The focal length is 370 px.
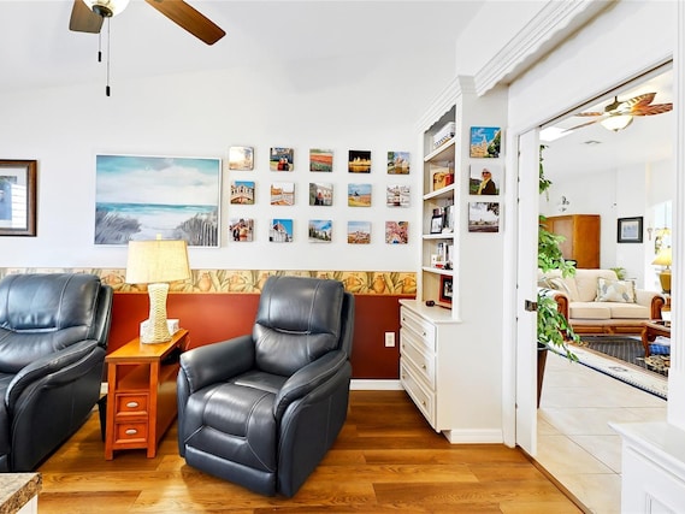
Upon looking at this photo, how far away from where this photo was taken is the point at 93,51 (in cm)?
269

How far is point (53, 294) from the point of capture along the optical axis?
8.68 ft

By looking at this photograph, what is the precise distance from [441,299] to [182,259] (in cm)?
200

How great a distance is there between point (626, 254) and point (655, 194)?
1.04 metres

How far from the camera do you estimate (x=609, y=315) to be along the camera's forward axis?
506 cm

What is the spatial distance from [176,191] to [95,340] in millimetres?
1291

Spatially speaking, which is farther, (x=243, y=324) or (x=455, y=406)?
(x=243, y=324)

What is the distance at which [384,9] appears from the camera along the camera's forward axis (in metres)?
2.53

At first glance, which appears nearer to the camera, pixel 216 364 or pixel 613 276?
pixel 216 364

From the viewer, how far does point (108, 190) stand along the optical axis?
316 cm

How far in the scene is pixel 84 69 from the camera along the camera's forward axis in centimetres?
292

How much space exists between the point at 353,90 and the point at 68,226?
2.68 metres

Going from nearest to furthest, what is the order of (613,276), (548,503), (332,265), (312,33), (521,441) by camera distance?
(548,503)
(521,441)
(312,33)
(332,265)
(613,276)

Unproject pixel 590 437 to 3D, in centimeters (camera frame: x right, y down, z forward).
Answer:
(171, 125, 249)

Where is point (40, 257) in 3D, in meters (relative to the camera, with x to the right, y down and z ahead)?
(-2.50, 0.00, 3.17)

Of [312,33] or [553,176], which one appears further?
[553,176]

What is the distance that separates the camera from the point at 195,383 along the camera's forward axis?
2104 millimetres

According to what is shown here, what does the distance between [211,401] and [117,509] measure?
63cm

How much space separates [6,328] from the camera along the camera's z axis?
2623mm

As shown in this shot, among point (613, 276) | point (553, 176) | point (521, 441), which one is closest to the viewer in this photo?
point (521, 441)

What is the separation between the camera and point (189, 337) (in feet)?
10.5

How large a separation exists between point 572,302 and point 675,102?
4958mm

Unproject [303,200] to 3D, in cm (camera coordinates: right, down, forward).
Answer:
(-33, -50, 327)
